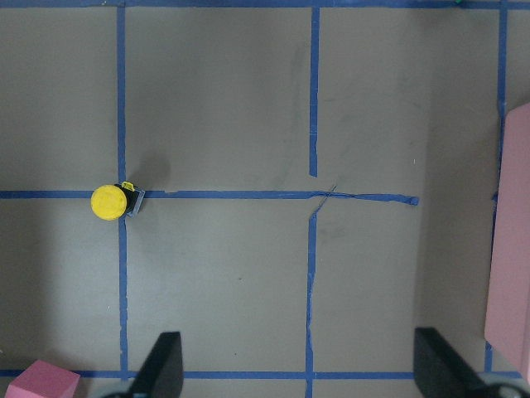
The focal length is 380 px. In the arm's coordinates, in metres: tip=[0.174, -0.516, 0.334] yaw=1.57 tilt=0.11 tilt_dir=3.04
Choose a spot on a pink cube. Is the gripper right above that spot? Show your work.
Pink cube: pixel (43, 381)
Spot straight below the gripper: (276, 245)
Offset right in the image: about -0.288 m
Offset up in the image: about -0.156 m
Image right, in the arm's axes = (cos(yaw), sin(yaw)) = (cos(1.57), sin(1.57)) = (0.001, 1.000)
Image up, in the arm's axes = (-sin(yaw), cos(yaw)) = (-1.000, 0.001)
Move = offset right * image right + offset up * image up = -0.288 * (0.001, 1.000) + (-0.156) * (-1.000, 0.001) = (0.156, -0.288) m
Target = tip + move = (0.174, -0.516) + (0.156, -0.288) = (0.330, -0.804) m
Length of the move = sqrt(0.156^2 + (-0.288)^2) = 0.328 m
Lined up (within 0.02 m)? 0.328 >= 0.02, so no
